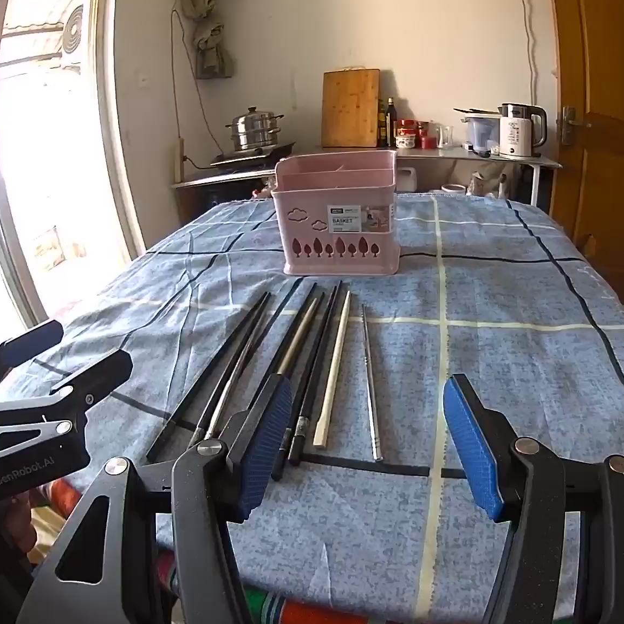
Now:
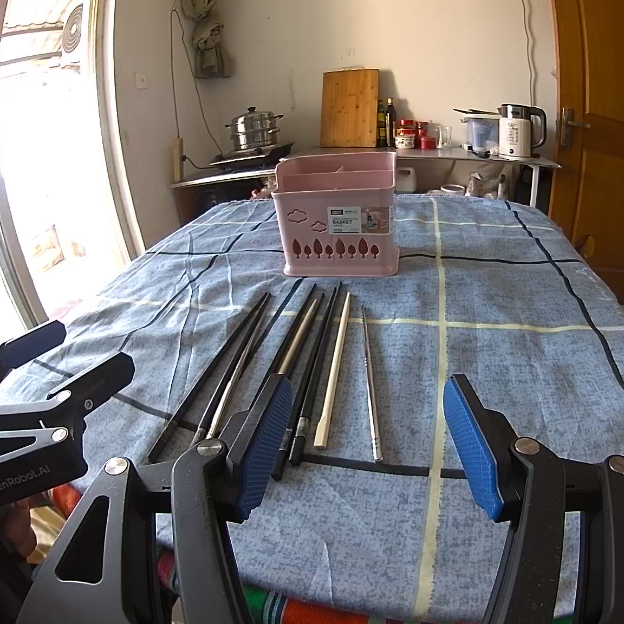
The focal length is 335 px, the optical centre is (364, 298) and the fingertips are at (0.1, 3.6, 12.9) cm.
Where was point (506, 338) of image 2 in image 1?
[508, 336]
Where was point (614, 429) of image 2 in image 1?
[617, 428]
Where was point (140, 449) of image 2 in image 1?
[139, 449]
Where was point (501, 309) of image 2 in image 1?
[503, 308]
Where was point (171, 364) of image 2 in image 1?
[171, 363]
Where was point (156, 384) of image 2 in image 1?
[155, 383]
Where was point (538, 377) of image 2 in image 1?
[540, 376]
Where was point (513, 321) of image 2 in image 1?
[515, 320]
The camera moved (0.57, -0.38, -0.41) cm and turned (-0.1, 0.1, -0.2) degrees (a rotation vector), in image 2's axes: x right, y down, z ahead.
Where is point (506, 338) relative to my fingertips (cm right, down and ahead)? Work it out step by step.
Same point in image 1: (508, 336)
Lens distortion: small
Corrected for the turn = (508, 336) rotated by (0.1, -0.1, 0.2) degrees = (507, 336)
Shift in y = 336 - 338 = -2 px, too small to triangulate
Depth by eye: about 28.4 cm
Right of the camera: about 12.9 cm
Down from the camera: about 3.7 cm
Offset = (right, down, depth) - fingertips = (12.9, 3.7, 28.4) - (0.1, 3.6, 12.9) = (12.8, 0.1, 15.5) cm
Between the fingers? no
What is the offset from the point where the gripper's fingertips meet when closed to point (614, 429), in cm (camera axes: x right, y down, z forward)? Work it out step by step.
Same point in image 1: (617, 428)
Lens distortion: too large to triangulate
Depth by eye: about 18.0 cm
Right of the camera: about 18.4 cm
Down from the camera: about 9.6 cm
Offset = (right, down, depth) - fingertips = (18.4, 9.6, 18.0) - (0.1, 3.6, 12.9) = (18.3, 6.0, 5.1) cm
Between the fingers? no
